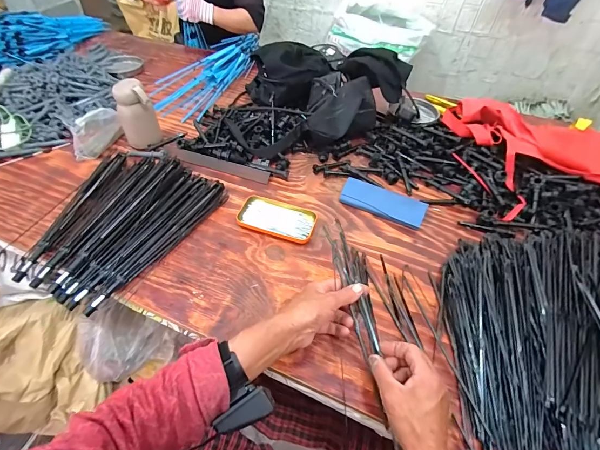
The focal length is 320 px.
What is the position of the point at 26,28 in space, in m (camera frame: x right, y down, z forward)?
(-0.909, -0.652, 0.982)

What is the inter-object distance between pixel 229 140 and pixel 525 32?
4.655ft

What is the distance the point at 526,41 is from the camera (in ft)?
4.623

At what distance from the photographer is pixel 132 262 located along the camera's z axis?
0.524 meters

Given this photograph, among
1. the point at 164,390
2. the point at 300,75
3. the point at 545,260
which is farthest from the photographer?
the point at 300,75

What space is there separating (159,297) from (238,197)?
9.92 inches

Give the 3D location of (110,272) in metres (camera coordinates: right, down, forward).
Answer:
(-0.312, 0.078, 0.504)

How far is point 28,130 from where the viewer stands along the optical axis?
2.332 feet

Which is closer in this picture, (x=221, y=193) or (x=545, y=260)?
(x=545, y=260)

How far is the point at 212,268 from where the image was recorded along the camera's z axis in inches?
21.53

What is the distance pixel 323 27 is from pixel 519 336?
1.711 meters

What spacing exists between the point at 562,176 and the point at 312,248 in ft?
1.686

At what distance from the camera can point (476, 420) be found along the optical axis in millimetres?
428

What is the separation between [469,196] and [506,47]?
1.189 meters

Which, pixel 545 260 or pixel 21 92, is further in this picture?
pixel 21 92

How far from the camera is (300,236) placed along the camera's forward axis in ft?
1.945

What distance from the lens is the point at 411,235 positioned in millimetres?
625

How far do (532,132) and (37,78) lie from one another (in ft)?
3.953

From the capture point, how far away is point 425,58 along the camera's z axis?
1570 millimetres

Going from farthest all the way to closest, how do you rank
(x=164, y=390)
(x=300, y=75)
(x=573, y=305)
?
1. (x=300, y=75)
2. (x=573, y=305)
3. (x=164, y=390)

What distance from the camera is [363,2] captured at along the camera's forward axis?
4.699ft

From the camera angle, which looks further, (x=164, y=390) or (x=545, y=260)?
(x=545, y=260)

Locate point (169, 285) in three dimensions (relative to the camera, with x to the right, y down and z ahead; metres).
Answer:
(-0.217, 0.100, 0.518)
